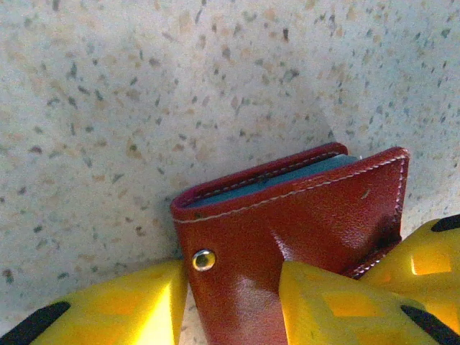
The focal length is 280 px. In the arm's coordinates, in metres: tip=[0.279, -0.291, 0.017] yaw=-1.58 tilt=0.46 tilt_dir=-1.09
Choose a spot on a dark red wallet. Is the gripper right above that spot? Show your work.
Dark red wallet: pixel (333, 219)
Where the gripper would land: (233, 274)
Offset right in the image ≈ 0.031 m
Offset up in the image ≈ 0.019 m
Image right, in the arm's axes = (cos(yaw), sin(yaw)) = (cos(-1.58), sin(-1.58)) = (-0.009, -1.000)
Image up, in the arm's axes = (-sin(yaw), cos(yaw)) = (1.000, -0.009)
Move = offset right × image right + offset up × image up = 0.031 × (-0.009, -1.000) + 0.019 × (1.000, -0.009) = (0.019, -0.031) m
New position = tip + move = (0.279, -0.291) + (0.019, -0.031) = (0.298, -0.322) m
Length of the move = √(0.019² + (-0.031)²) = 0.036 m
Lined up (within 0.02 m)? 0.036 ≥ 0.02, so no
